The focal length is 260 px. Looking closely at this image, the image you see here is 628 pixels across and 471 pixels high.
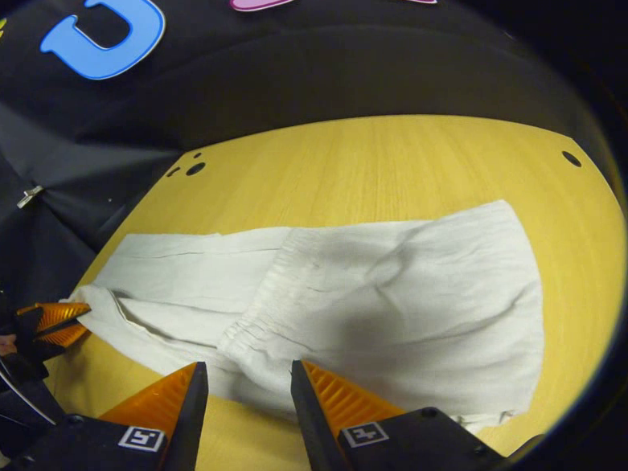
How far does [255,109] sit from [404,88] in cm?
35.1

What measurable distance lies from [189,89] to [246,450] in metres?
0.734

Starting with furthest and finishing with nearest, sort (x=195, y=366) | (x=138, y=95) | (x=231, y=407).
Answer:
1. (x=138, y=95)
2. (x=231, y=407)
3. (x=195, y=366)

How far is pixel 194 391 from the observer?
93mm

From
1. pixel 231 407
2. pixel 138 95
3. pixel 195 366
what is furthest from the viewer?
pixel 138 95

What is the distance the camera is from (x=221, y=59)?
0.406 m

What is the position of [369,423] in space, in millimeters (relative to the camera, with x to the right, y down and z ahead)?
(27, 75, 69)

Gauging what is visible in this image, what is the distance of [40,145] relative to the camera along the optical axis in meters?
0.438

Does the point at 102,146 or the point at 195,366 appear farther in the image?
the point at 102,146

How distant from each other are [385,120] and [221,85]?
0.378m

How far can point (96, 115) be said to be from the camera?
478mm

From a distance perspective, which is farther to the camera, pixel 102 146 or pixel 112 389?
pixel 102 146

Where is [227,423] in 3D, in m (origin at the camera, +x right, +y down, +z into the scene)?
(-0.064, 0.192, 0.164)

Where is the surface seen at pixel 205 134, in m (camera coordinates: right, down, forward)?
(-0.276, -0.322, 0.611)

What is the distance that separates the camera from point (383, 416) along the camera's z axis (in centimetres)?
8.0

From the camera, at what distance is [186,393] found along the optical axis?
0.090m

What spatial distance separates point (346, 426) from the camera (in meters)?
0.074

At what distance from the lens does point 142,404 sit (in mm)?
69

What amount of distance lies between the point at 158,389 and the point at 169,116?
0.708 meters

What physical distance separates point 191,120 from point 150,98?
0.135m

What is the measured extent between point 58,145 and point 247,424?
100.4cm

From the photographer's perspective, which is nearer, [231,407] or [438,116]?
[231,407]

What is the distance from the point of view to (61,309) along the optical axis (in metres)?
0.225
